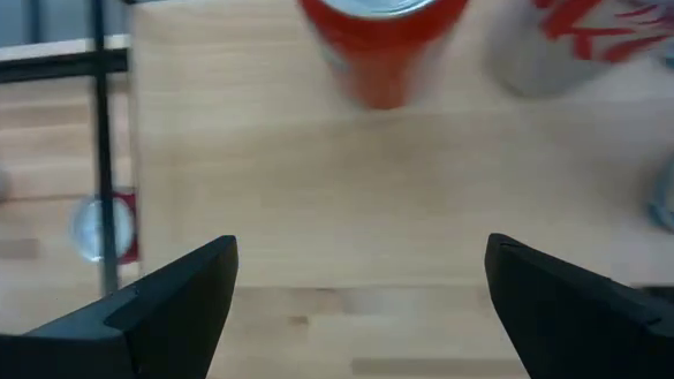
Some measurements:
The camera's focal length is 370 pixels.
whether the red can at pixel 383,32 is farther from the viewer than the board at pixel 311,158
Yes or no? No.
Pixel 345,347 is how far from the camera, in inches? 15 in.
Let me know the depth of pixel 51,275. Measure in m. 0.43 m.
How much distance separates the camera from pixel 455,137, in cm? 23 cm.
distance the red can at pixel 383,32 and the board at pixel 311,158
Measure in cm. 13 cm.
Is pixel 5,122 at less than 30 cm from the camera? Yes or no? No.
